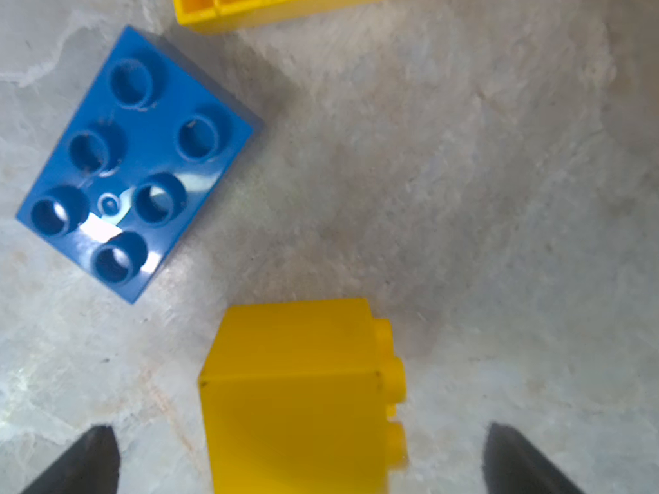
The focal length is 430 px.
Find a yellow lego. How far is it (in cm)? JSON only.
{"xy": [301, 376], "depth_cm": 8.8}
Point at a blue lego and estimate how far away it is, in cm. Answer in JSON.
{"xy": [155, 137], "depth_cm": 9.0}
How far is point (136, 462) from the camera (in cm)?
13.2
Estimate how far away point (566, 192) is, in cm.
10.9
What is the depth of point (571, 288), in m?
0.114
